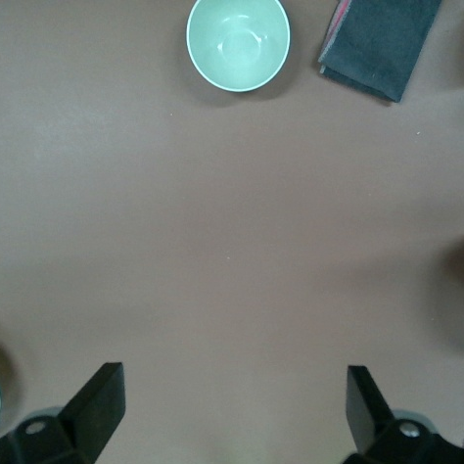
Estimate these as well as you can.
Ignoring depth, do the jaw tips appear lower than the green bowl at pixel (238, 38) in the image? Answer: yes
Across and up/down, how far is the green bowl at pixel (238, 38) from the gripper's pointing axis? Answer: left by 18 mm; up by 272 mm
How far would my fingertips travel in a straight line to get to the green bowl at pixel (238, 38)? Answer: about 440 mm
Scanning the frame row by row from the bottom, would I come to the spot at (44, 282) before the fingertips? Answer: no
